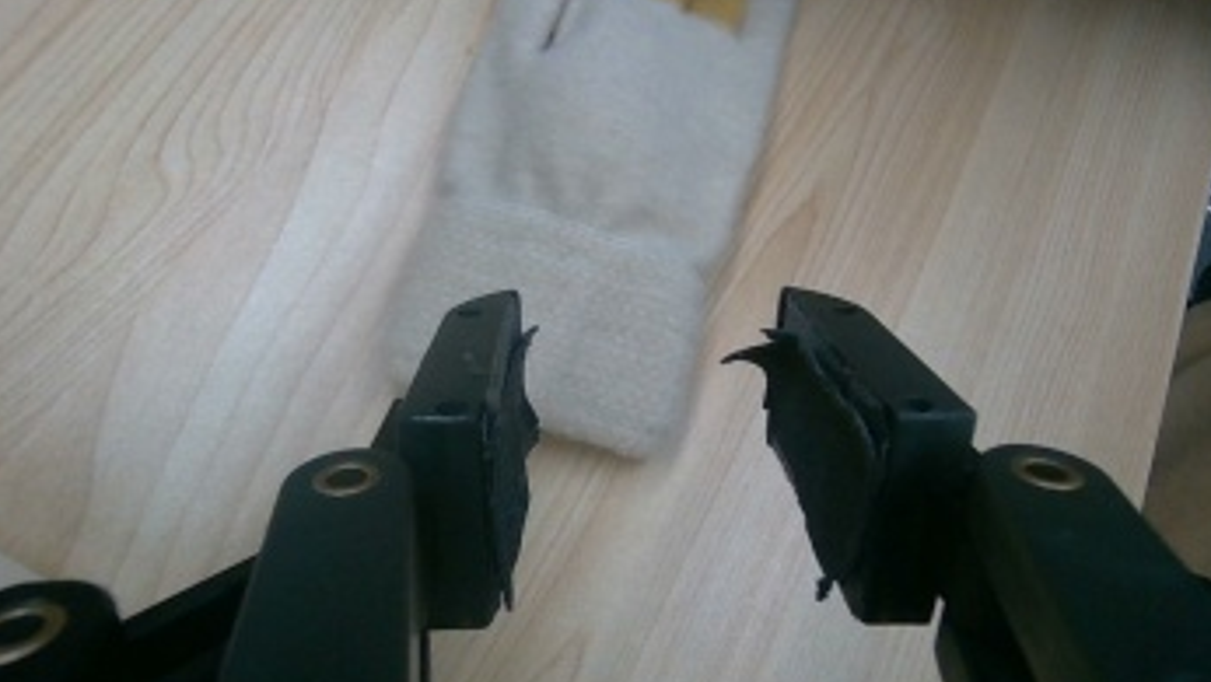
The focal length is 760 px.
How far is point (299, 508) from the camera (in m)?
0.071
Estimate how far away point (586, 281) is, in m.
0.210
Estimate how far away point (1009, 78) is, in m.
0.263
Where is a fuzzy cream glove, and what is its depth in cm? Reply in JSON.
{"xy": [610, 113], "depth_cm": 23.1}
